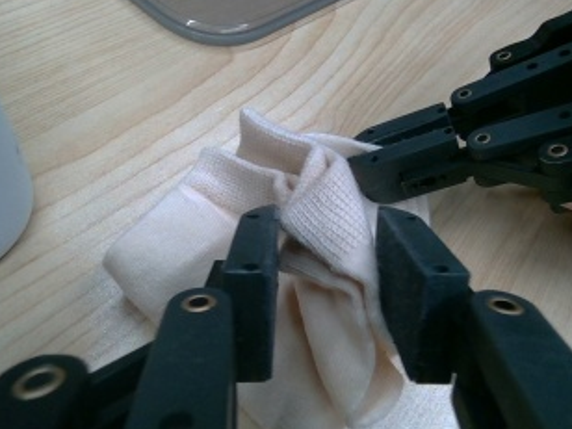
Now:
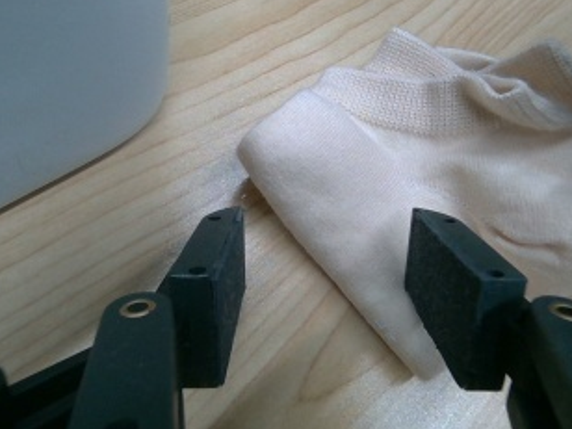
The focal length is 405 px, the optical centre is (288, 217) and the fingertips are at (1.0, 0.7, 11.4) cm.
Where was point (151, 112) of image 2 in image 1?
[16, 233]
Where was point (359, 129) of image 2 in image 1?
[226, 224]
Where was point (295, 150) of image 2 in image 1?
[159, 259]
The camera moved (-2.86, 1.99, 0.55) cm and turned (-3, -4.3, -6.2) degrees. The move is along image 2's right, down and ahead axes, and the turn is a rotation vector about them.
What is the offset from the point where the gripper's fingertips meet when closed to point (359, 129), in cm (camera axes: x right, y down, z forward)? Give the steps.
Match in image 1: (226, 224)
Lens distortion: small
Without the rotation = (226, 224) rotated by (3, 4.3, 6.2) degrees = (257, 198)
Shift in x = 257 − 359 = -102 px
Pixels from centre = 257 − 288 = -31 px
Depth = (focal length × move right − pixels from centre × move ahead) ÷ shift = (405 × (-2.86) − (-31) × 0.55) ÷ (-102) = (-1158.3 − (-17.05)) ÷ (-102) = -1141.25 ÷ (-102) = 11.2 cm
Right of the camera = (x − centre x) × depth ÷ focal length = (359 − 288) × 11.2 ÷ 405 = 2.0 cm
Down from the camera = (y − centre y) × depth ÷ focal length = (129 − 217) × 11.2 ÷ 405 = -2.4 cm
Offset = (right, down, depth) − fingertips = (2.0, -2.4, 11.2) − (1.0, 0.7, 11.4) = (1.0, -3.1, -0.2) cm
Between the fingers? no
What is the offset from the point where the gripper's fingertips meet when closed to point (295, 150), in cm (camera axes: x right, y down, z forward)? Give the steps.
Match in image 1: (159, 259)
Lens distortion: small
Without the rotation = (159, 259) rotated by (3, 4.3, 6.2) degrees = (190, 225)
Shift in x = 190 − 295 = -105 px
Pixels from centre = 190 − 288 = -98 px
Depth = (focal length × move right − pixels from centre × move ahead) ÷ shift = (405 × (-2.86) − (-98) × 0.55) ÷ (-105) = (-1158.3 − (-53.9)) ÷ (-105) = -1104.4 ÷ (-105) = 10.5 cm
Right of the camera = (x − centre x) × depth ÷ focal length = (295 − 288) × 10.5 ÷ 405 = 0.2 cm
Down from the camera = (y − centre y) × depth ÷ focal length = (150 − 217) × 10.5 ÷ 405 = -1.7 cm
Offset = (right, down, depth) − fingertips = (0.2, -1.7, 10.5) − (1.0, 0.7, 11.4) = (-0.8, -2.4, -0.9) cm
Between the fingers? no
